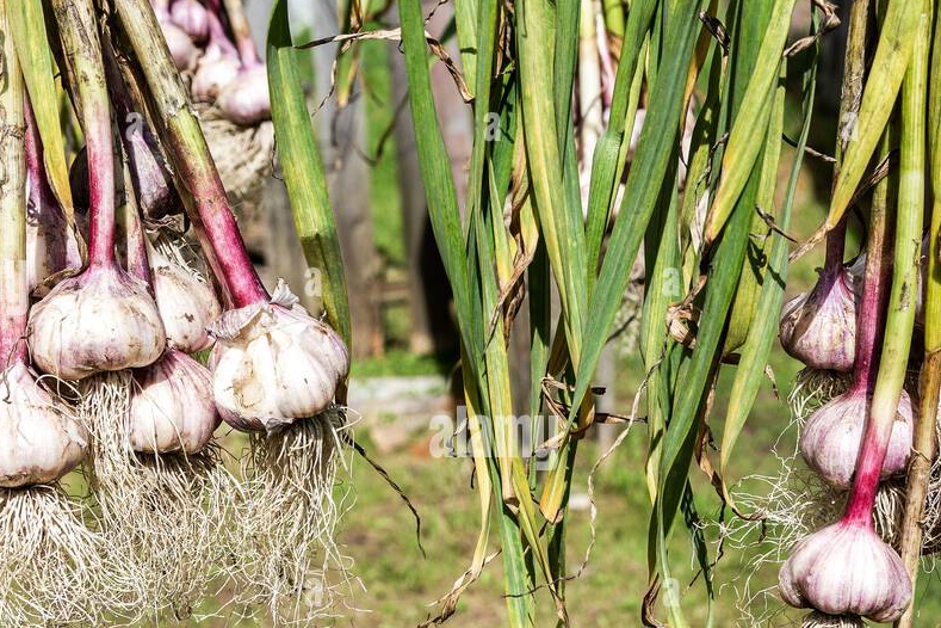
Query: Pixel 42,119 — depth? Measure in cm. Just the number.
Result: 75.7
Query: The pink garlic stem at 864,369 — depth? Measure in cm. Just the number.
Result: 75.6
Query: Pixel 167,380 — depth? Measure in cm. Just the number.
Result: 76.9
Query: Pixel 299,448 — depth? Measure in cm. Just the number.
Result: 78.9
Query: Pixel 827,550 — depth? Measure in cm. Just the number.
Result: 74.6
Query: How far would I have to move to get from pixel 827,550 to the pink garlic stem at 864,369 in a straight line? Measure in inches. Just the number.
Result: 2.8
